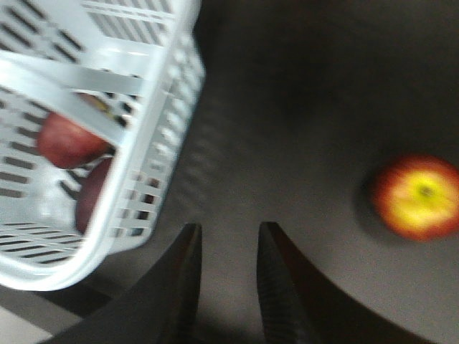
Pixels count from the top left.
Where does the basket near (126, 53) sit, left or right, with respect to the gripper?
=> Left, that's it.
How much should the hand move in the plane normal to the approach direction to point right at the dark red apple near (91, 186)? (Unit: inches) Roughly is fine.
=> It's 5 in to the left and 3 in down in the gripper's frame.
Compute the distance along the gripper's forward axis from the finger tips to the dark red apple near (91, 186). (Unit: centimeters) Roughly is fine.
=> Roughly 21 cm.
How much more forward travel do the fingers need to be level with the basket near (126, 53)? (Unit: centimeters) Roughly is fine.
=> 35 cm or so.
